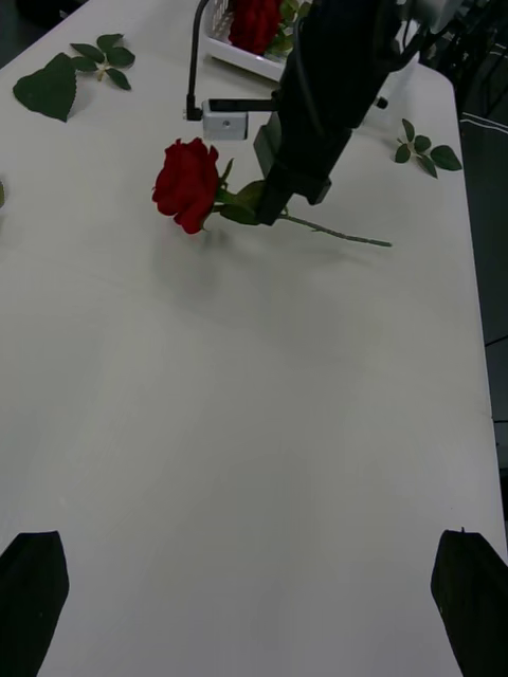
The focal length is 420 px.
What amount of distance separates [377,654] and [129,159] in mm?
581

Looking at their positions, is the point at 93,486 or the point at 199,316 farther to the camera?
the point at 199,316

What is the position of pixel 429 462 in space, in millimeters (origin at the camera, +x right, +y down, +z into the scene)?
(181, 127, 421)

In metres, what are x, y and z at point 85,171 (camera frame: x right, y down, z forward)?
(-0.201, -0.202, 0.498)

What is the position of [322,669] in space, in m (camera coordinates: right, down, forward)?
(0.053, 0.249, 0.309)

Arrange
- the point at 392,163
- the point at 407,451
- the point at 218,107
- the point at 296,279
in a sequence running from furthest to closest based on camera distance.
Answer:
1. the point at 392,163
2. the point at 296,279
3. the point at 407,451
4. the point at 218,107

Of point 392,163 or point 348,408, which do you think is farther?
point 392,163

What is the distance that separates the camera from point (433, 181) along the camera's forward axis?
0.69 metres

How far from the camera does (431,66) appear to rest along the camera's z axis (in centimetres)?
111.6

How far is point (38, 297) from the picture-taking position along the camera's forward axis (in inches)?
15.72

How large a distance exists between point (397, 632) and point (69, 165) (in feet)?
1.92

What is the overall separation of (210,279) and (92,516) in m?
0.26

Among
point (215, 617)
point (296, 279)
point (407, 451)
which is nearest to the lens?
point (215, 617)

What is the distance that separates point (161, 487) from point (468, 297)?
469 mm

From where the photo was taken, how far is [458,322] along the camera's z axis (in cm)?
53.7

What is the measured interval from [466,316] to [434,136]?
425 mm

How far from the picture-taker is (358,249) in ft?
1.82

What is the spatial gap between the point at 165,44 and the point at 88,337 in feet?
1.90

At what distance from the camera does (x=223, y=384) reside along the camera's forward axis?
0.40 meters

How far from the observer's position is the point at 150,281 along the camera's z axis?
1.451ft

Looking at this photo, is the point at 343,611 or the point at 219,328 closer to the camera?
the point at 343,611

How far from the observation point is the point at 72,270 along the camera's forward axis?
1.394ft

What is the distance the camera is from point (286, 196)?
1.343 feet
